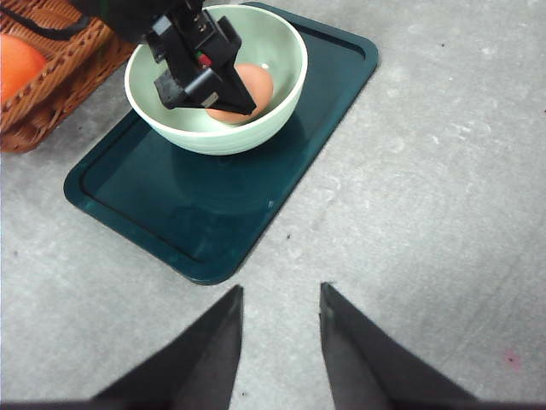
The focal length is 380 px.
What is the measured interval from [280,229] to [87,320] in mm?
145

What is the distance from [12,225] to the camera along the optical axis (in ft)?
0.985

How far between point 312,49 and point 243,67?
104 mm

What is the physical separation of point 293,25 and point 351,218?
0.215 metres

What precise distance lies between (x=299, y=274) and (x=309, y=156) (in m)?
0.095

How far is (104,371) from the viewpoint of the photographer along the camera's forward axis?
0.807 feet

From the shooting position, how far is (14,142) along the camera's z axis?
0.311m

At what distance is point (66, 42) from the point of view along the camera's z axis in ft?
1.285

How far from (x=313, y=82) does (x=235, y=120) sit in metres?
0.090

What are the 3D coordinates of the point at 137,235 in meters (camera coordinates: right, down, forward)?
(-0.103, 0.023, 0.280)

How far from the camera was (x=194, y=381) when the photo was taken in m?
0.074

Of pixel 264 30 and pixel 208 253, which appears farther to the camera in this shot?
pixel 264 30

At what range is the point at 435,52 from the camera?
357mm

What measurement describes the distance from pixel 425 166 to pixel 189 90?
186 millimetres

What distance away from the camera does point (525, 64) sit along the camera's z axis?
344 millimetres

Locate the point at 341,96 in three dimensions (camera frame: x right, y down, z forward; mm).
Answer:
(53, -92, 332)

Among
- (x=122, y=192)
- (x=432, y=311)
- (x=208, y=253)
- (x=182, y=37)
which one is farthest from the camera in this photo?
(x=122, y=192)

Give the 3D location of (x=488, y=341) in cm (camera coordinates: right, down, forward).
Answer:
(12.9, 8.5, 24.0)

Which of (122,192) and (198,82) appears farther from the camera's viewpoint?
(122,192)

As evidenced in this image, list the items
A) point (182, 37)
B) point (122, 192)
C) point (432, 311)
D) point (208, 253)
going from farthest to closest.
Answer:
point (122, 192) → point (208, 253) → point (432, 311) → point (182, 37)

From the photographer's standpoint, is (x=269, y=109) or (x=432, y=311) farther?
(x=269, y=109)

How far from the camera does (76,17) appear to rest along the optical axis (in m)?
0.413

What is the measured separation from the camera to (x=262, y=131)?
0.872 ft
